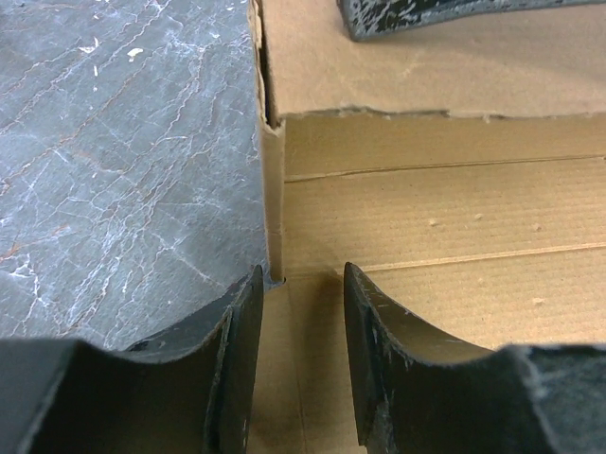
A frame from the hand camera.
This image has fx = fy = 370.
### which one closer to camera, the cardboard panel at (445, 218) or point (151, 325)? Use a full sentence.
Of the cardboard panel at (445, 218) and point (151, 325), the shallower in depth is point (151, 325).

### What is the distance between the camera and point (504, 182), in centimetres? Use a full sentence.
The distance from the camera to point (504, 182) is 18.0 centimetres.

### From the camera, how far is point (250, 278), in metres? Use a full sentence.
Point (250, 278) is at a depth of 0.127 metres.

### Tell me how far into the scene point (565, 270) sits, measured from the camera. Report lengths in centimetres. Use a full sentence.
The estimated depth of point (565, 270) from the camera is 16.4 centimetres.

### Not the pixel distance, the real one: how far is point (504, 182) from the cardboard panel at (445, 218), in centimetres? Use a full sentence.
From point (504, 182) to the cardboard panel at (445, 218) it is 3.9 centimetres.

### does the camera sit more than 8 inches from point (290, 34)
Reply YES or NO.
NO

